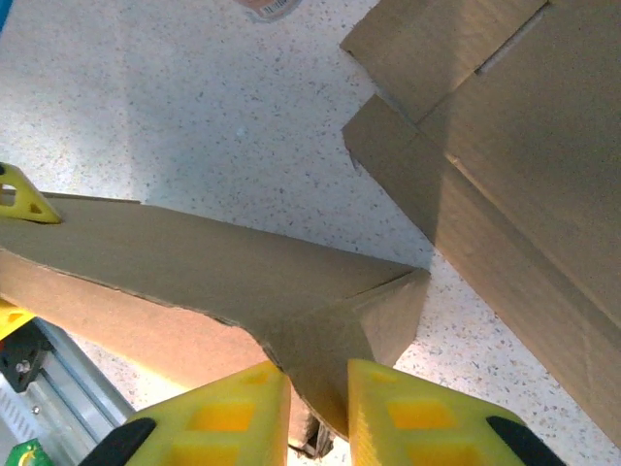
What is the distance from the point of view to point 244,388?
7.5cm

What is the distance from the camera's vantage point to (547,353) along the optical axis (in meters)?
0.229

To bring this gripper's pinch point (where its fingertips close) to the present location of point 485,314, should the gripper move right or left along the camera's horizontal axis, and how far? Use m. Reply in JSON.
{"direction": "right", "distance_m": 0.112}

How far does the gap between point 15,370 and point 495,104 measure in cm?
55.2

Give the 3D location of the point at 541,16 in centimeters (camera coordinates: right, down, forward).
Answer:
(15.2, -14.5, 24.8)

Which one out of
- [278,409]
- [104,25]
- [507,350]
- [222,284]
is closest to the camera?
[278,409]

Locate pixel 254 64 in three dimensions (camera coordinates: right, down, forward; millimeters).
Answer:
(-52, -156, 342)

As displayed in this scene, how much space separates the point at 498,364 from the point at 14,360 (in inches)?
19.84

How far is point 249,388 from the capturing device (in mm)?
75

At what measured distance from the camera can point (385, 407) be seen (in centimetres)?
6.8

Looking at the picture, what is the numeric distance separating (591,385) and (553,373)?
1.9 centimetres

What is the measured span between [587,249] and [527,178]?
2.19 inches

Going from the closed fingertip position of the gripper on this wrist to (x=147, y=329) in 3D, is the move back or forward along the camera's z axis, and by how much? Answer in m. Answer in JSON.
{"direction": "forward", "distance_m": 0.032}

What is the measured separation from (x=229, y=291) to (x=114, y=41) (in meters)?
0.439

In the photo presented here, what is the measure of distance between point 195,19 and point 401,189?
27.8 centimetres

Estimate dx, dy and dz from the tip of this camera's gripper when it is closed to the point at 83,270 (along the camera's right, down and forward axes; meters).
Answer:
(-0.079, -0.023, 0.035)

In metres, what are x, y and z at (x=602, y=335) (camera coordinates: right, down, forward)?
(0.168, 0.057, 0.217)

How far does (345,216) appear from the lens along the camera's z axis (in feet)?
0.961

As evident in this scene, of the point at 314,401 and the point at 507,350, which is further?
the point at 507,350

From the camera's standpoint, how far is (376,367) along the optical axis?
0.084 m

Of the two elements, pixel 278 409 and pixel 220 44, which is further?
pixel 220 44

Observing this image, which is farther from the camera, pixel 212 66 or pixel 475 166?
pixel 212 66

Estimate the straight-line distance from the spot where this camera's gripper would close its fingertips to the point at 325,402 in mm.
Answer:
7

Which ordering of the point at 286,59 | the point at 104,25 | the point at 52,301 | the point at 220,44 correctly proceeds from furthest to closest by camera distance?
1. the point at 104,25
2. the point at 220,44
3. the point at 286,59
4. the point at 52,301

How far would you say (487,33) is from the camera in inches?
10.16

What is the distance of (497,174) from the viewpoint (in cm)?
24.9

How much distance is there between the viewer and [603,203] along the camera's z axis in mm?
224
